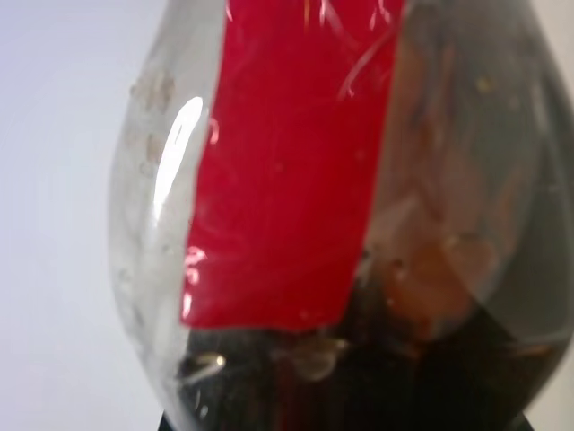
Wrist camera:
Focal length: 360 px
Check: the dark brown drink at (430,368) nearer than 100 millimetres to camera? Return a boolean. True
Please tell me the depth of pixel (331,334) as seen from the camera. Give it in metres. ~0.072 metres
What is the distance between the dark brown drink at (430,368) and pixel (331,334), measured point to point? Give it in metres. ~0.020 metres
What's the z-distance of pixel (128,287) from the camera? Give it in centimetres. ~19.4 centimetres
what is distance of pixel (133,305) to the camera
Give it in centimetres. ~21.0 centimetres
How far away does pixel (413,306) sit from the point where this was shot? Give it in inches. ~2.9 inches
